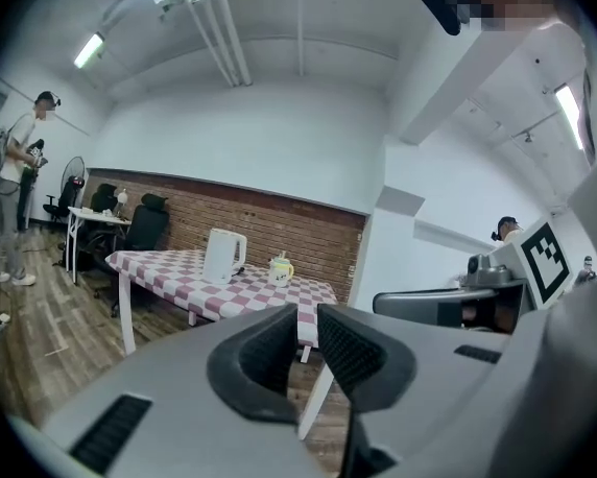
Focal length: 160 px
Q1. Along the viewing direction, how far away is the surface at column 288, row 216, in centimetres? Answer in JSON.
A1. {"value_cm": 146.0}

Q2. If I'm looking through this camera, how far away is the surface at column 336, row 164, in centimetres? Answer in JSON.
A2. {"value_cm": 133.2}

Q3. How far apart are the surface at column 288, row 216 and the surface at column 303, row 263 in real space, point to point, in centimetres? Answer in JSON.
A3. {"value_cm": 45.7}

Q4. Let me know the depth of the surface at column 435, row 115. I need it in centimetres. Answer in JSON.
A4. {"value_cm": 70.8}

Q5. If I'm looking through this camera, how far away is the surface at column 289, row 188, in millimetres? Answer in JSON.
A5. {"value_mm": 1341}

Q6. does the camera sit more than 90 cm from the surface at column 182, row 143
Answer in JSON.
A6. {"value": true}

